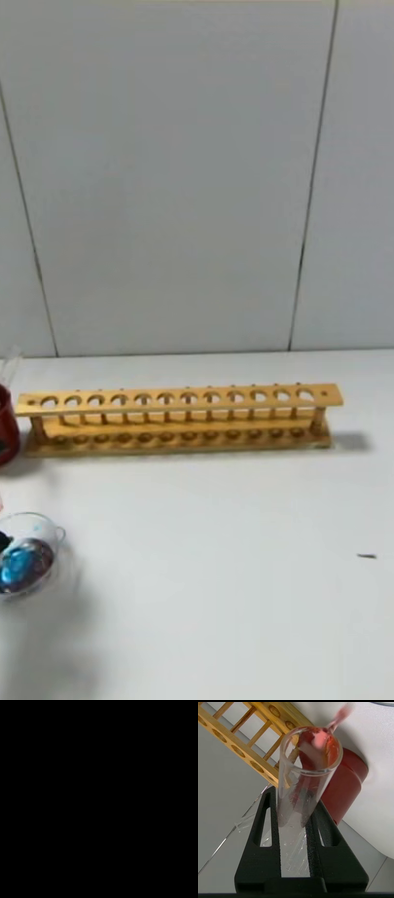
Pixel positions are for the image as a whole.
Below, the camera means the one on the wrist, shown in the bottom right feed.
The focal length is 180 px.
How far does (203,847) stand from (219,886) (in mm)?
101

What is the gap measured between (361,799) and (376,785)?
69 millimetres

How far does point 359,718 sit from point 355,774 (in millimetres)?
69

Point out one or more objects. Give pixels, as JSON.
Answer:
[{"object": "tube", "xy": [304, 784]}]

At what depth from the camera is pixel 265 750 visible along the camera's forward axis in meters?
0.40

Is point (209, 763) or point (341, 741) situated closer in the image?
point (341, 741)

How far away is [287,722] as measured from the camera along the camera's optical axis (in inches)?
9.20

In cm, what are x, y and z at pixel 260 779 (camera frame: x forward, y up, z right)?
(42.2, 4.9, -8.7)

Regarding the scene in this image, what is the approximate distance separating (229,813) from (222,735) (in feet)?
0.76

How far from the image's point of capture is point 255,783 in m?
0.42

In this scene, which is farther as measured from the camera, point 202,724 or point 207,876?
point 207,876

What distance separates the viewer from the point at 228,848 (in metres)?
0.40

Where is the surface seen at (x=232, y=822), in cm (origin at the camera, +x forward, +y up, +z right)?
(40.3, -5.3, -15.1)

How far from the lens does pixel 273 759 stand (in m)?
0.43

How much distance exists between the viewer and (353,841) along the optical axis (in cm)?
51.9

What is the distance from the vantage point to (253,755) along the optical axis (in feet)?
0.66

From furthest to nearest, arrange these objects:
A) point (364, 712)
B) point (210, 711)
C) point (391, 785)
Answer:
point (210, 711), point (391, 785), point (364, 712)

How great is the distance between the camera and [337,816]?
22.7cm
